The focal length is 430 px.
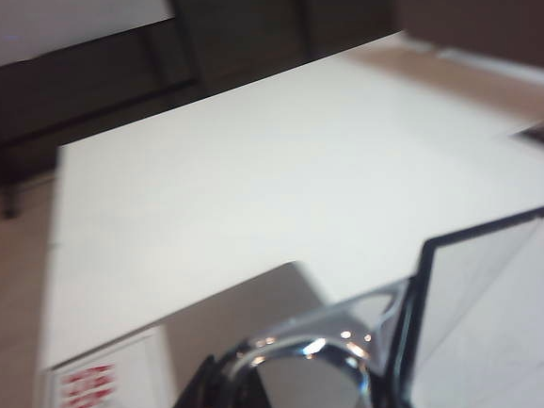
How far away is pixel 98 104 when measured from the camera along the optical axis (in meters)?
2.212

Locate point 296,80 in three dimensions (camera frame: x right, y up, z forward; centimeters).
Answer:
(4.9, 25.3, 88.0)

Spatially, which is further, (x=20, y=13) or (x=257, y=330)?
(x=20, y=13)

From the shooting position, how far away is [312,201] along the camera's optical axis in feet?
1.631

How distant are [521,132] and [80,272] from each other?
542 millimetres

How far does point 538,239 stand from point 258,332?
0.251 metres

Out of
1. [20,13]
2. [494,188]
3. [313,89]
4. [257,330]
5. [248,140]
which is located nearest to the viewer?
[257,330]

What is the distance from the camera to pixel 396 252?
0.392 m

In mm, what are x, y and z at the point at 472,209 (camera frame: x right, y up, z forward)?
(196, -6, 421)

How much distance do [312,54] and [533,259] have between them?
225.7cm

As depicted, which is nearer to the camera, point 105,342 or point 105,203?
point 105,342

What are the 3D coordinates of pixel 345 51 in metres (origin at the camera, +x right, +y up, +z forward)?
(0.166, 0.344, 0.971)

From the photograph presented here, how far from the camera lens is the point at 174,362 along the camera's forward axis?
1.098 feet

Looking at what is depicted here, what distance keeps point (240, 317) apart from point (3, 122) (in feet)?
7.349

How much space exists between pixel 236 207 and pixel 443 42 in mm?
511

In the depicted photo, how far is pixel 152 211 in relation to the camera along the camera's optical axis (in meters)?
0.559

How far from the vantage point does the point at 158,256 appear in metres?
0.472

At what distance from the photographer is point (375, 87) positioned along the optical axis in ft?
2.469

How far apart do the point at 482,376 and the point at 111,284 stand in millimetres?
351

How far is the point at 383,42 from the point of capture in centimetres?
96.4

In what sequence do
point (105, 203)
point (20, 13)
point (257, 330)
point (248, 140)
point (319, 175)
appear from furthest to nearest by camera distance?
1. point (20, 13)
2. point (248, 140)
3. point (105, 203)
4. point (319, 175)
5. point (257, 330)

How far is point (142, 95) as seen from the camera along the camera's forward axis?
88.78 inches

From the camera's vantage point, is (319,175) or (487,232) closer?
(487,232)
